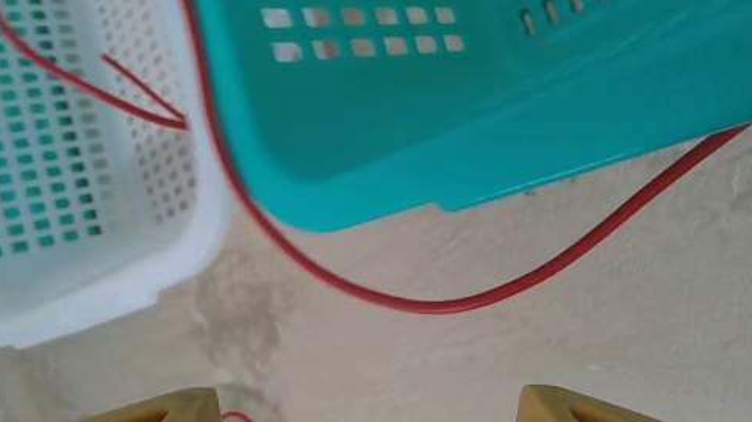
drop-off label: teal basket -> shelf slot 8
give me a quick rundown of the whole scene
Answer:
Two perforated baskets, one white and one teal, sit on a worn beige surface. A red cord loops past them, and parts of the gripper show along the bottom edge.
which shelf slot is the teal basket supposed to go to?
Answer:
It goes to shelf slot 8.
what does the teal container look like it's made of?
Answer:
It looks like molded plastic.
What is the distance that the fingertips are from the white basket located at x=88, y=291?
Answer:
18.2 cm
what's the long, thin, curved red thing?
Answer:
It looks like a red cable or wire.
